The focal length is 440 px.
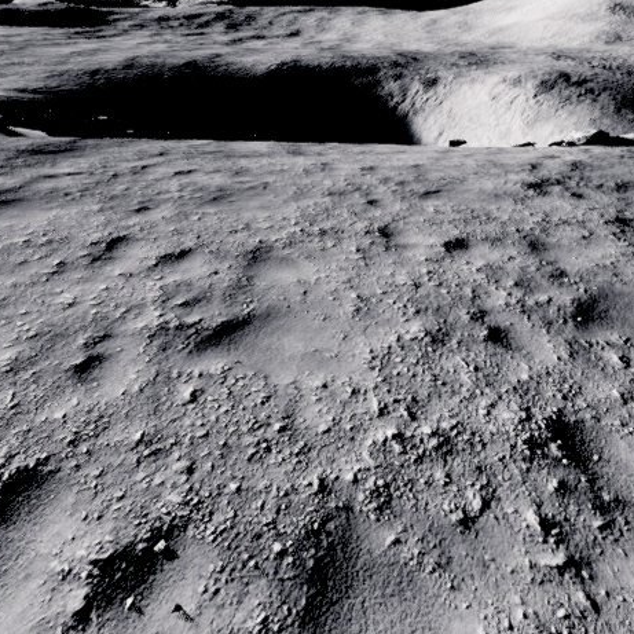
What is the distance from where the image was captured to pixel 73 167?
9178mm

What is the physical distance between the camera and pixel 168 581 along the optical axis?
255 cm

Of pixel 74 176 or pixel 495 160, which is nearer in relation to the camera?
pixel 74 176

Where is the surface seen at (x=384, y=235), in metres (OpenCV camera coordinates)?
(1.00, -1.27, 6.89)

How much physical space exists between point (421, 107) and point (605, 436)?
87225mm

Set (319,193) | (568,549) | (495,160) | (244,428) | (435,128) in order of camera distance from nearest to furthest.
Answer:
(568,549) < (244,428) < (319,193) < (495,160) < (435,128)

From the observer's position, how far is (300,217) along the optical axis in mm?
7325

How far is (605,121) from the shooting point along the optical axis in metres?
64.9

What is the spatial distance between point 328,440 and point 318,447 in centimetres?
10

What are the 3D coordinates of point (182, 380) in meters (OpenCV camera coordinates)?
(-1.23, 0.57, 3.90)

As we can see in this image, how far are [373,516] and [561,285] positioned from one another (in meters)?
4.27

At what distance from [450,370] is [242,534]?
7.99 feet

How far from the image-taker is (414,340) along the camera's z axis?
15.3ft

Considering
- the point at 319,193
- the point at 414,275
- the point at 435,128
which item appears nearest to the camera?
the point at 414,275

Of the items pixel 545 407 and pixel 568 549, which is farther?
pixel 545 407

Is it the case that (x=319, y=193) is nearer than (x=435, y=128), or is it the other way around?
(x=319, y=193)

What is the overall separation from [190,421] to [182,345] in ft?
3.32

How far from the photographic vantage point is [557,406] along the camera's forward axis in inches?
159

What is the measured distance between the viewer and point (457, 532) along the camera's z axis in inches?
118

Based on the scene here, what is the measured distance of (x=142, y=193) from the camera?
7921 mm

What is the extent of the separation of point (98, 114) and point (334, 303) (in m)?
78.3

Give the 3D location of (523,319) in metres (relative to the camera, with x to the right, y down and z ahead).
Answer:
(2.23, 0.01, 5.15)

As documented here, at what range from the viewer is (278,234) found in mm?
6710
